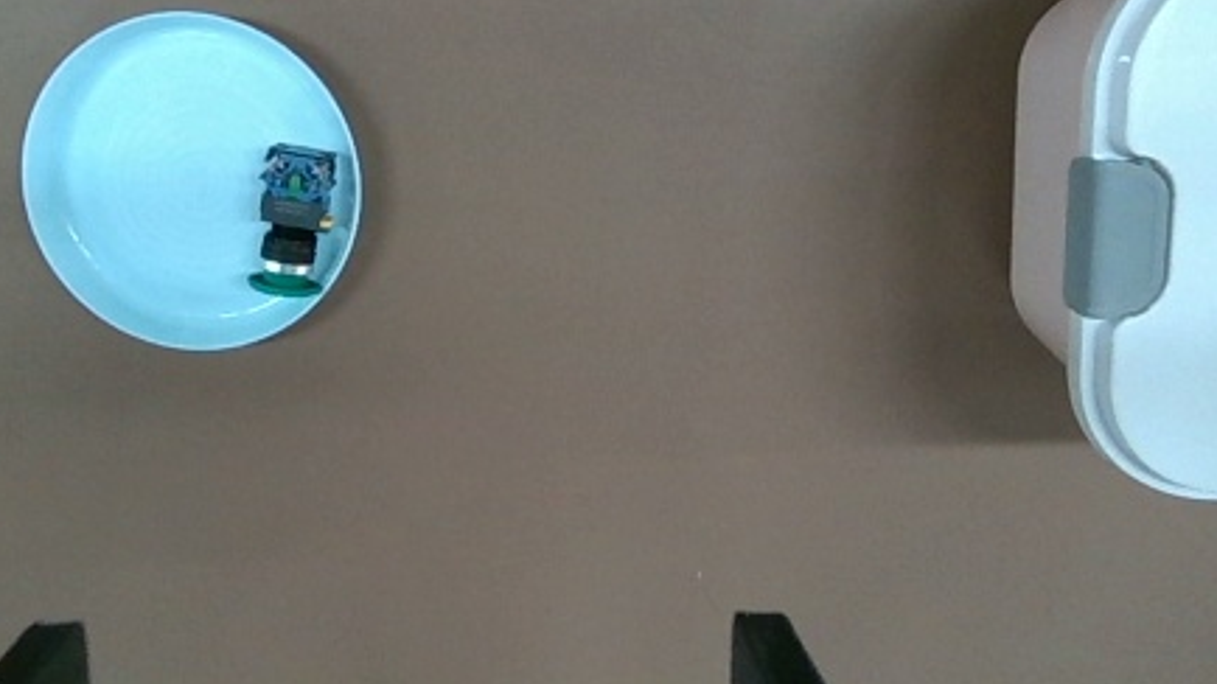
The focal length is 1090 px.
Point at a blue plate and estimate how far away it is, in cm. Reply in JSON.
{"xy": [141, 203], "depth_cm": 60.4}
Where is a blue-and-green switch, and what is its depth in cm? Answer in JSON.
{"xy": [298, 214], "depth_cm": 57.2}
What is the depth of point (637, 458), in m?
0.622
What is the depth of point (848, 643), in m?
0.639
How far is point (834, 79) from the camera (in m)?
0.573
